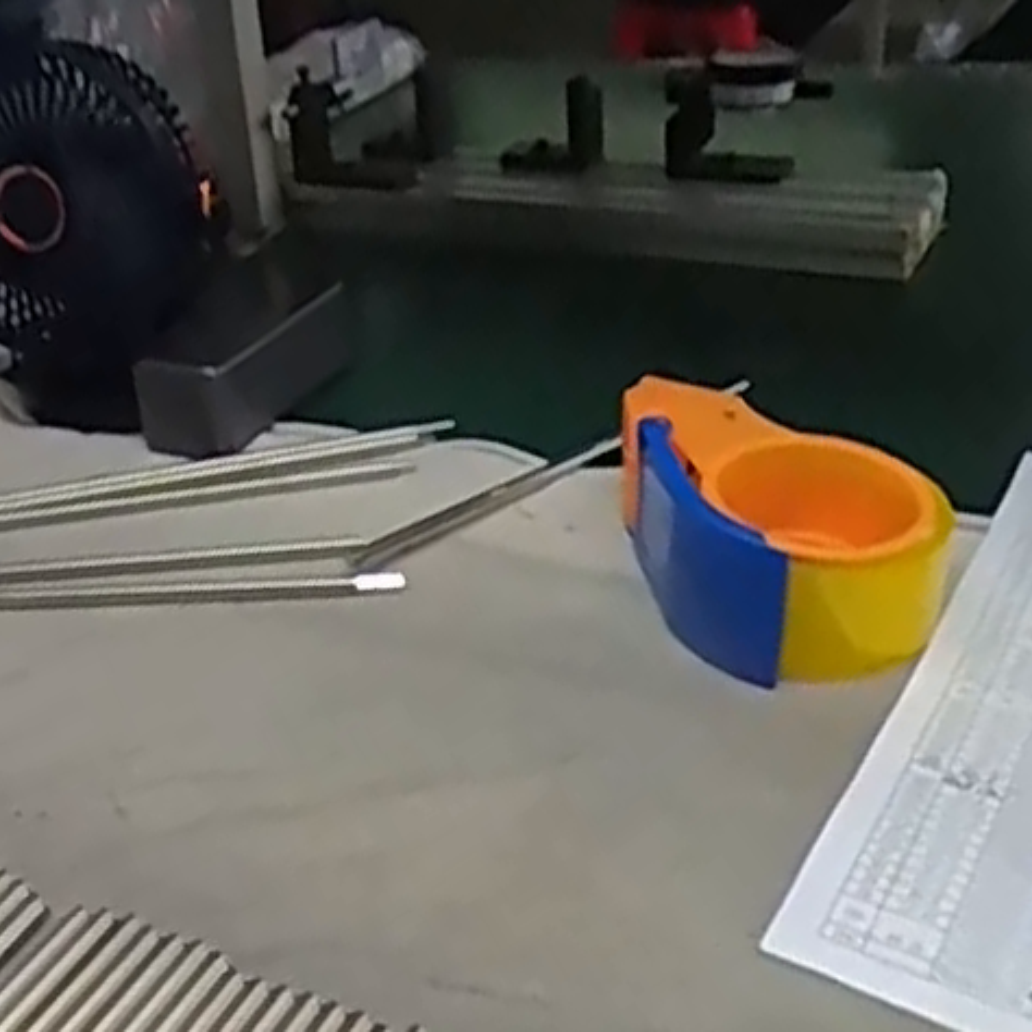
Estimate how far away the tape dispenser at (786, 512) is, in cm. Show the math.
Endpoints: (623, 525), (954, 525)
True span ≈ 12.4 cm
Span in the image = 954 - 623 = 331 px
Focal length ≈ 1410 px
Depth = focal length × true span / span in the image = 1410 × 12.4 / 331 = 52.8 cm
